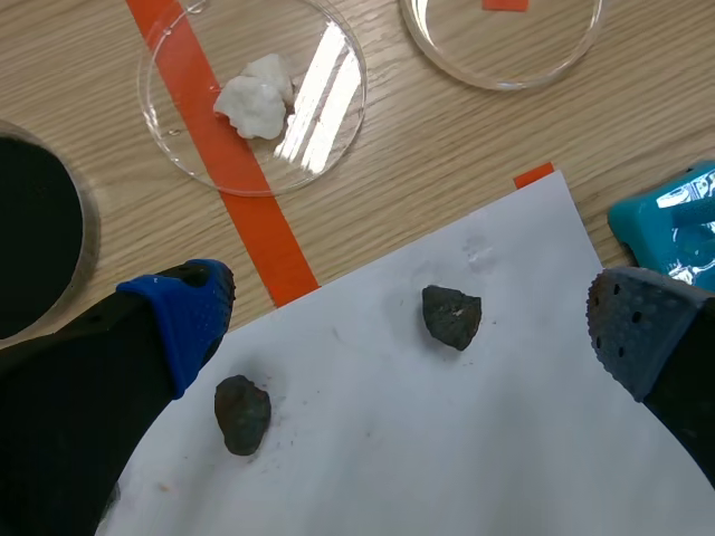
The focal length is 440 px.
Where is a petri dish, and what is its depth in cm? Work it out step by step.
Location: (202, 41)
Edge pixels: (140, 98), (365, 98)
Apparent size = 365 - 140 = 225 px
Real size ~ 9.4 cm
Depth = focal length * real size / apparent size = 440 * 9.4 / 225 = 18.4 cm
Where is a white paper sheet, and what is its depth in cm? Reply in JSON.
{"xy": [400, 434], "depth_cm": 18.2}
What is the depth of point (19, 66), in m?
0.18
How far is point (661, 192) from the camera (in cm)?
18.2
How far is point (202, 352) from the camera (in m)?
0.10
